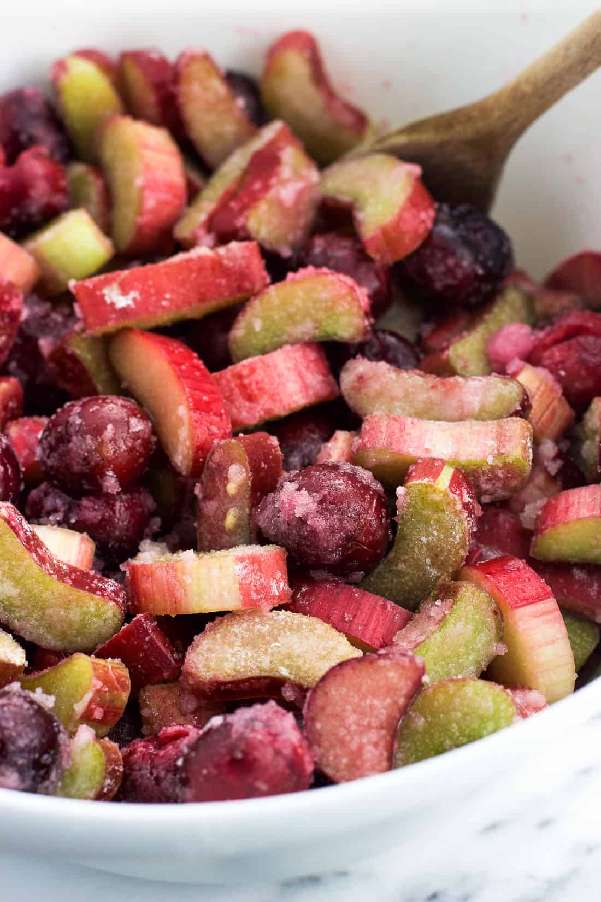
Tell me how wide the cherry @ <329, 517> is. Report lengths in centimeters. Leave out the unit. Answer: 2.0
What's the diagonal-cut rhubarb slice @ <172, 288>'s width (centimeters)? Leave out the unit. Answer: 1.0
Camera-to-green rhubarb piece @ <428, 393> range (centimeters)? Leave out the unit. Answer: 25.0
